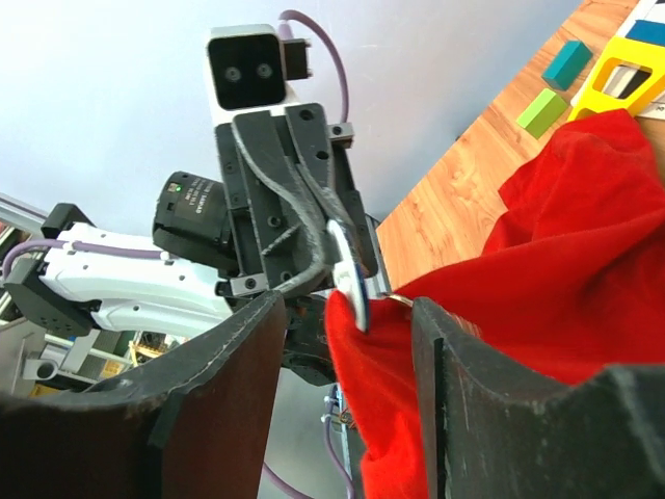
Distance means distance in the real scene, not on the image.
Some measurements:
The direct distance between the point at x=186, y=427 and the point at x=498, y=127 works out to 0.602 metres.
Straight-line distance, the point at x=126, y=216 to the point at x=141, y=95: 0.215 metres.
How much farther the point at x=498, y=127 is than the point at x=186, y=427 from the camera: 0.513 metres.
